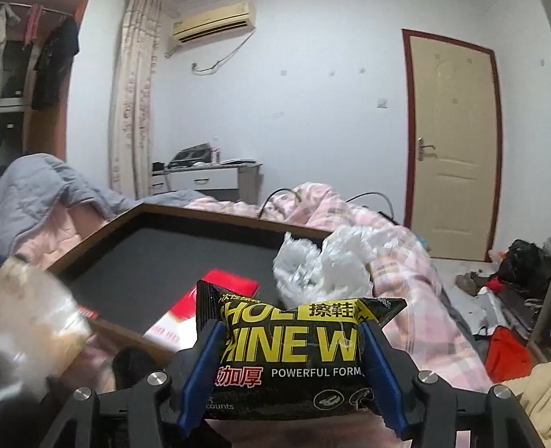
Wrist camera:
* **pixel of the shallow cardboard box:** (152, 260)
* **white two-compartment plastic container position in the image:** White two-compartment plastic container not visible
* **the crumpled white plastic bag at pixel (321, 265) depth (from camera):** 20.1 cm
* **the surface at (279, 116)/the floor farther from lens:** The surface at (279, 116)
